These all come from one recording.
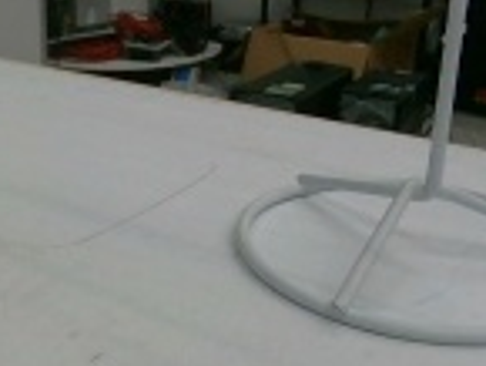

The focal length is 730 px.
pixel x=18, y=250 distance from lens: 28.7 cm
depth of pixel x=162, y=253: 29.3 cm
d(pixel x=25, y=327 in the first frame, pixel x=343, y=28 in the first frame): 284.2 cm
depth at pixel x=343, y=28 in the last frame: 296.5 cm
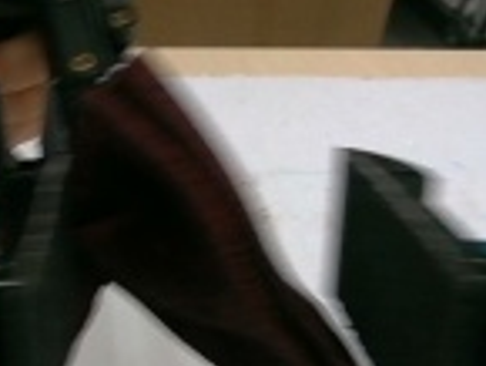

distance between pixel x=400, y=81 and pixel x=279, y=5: 145.9 cm
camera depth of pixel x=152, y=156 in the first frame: 39.9 cm
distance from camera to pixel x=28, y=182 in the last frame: 15.9 cm
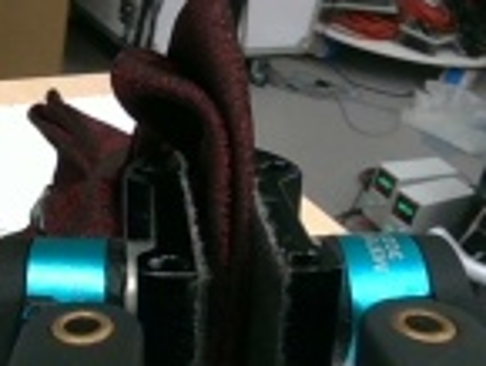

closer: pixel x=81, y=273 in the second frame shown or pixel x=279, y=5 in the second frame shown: pixel x=81, y=273 in the second frame shown
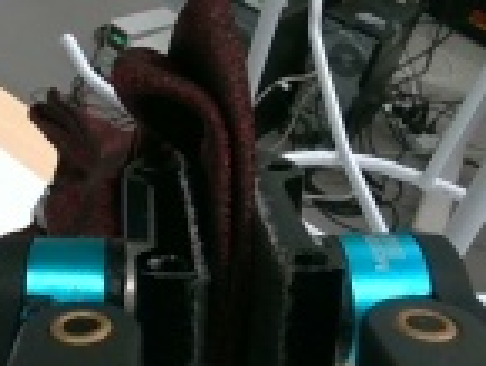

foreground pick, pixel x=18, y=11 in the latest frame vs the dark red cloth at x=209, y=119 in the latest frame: the dark red cloth at x=209, y=119 in the latest frame
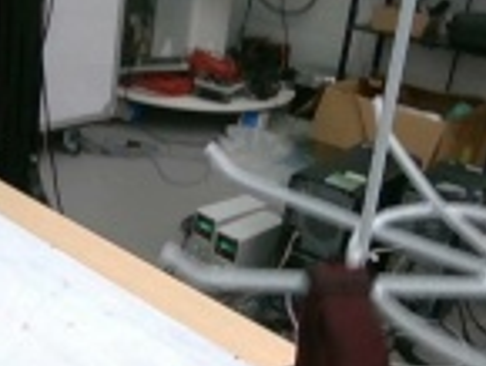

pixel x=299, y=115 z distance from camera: 351.4 cm
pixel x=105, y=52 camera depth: 274.7 cm
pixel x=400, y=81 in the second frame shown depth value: 62.2 cm
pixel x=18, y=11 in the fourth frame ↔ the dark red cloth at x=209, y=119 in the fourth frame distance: 216.9 cm
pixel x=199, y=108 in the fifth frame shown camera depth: 301.4 cm
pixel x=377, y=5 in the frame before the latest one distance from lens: 184.4 cm
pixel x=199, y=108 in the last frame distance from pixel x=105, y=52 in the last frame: 47.6 cm
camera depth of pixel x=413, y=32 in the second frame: 239.1 cm
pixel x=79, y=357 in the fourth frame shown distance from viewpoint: 6.4 cm
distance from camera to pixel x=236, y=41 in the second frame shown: 205.0 cm
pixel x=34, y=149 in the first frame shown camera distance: 40.2 cm
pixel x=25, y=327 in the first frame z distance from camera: 23.7 cm
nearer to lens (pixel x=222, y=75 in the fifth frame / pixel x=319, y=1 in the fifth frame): pixel x=222, y=75 in the fifth frame
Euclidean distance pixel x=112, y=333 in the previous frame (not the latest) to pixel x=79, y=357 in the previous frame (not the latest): 0.5 cm
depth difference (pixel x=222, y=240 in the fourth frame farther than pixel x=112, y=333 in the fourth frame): 2.7 cm
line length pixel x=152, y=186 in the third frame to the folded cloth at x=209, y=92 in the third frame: 1.6 cm
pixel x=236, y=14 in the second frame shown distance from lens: 201.0 cm
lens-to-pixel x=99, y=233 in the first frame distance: 30.7 cm
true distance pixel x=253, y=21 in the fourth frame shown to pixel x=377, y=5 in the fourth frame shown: 41.1 cm
